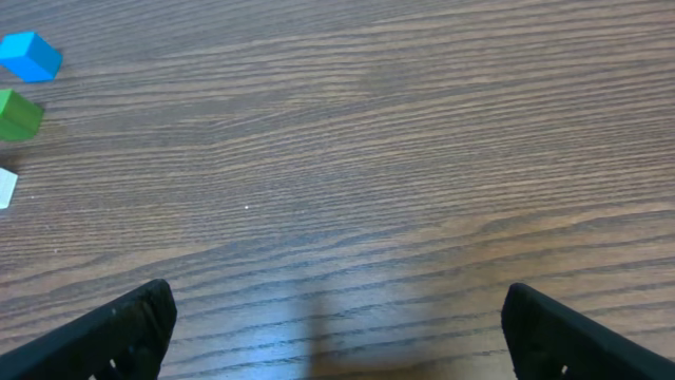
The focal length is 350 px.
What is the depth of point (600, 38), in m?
0.23
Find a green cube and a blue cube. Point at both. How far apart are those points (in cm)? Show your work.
Green cube: pixel (19, 112), depth ≈ 25.3 cm
Blue cube: pixel (29, 57), depth ≈ 27.3 cm
Difference across the image ≈ 4.9 cm
Depth difference = 27.3 - 25.3 = 2.0 cm
Distance = √(difference across the image² + depth difference²) = √(4.9² + 2.0²) = 5.3 cm
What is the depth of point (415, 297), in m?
0.18
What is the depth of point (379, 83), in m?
0.24
